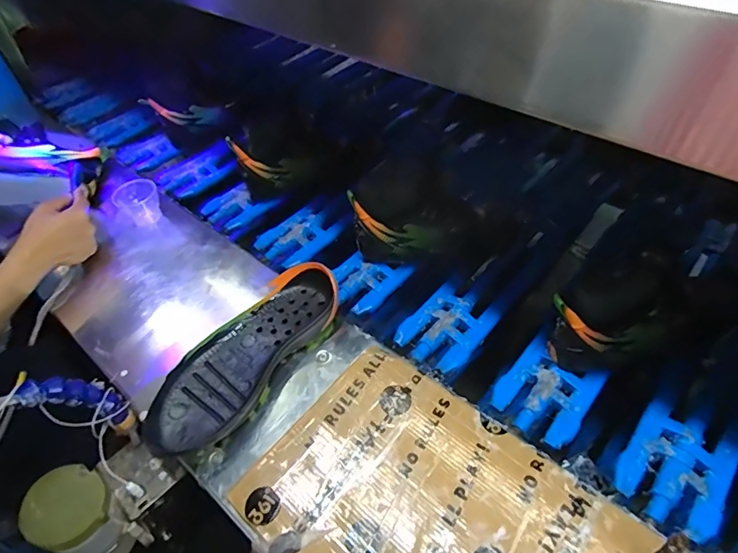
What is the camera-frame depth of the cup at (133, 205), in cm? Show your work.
Edges: (111, 202), (159, 202)
Physical size parallel to the image plane ≈ 7.5 cm
Size in the image = 159 - 111 = 48 px
Focal length ≈ 470 px
Depth = focal length * physical size / size in the image = 470 * 7.5 / 48 = 73.4 cm
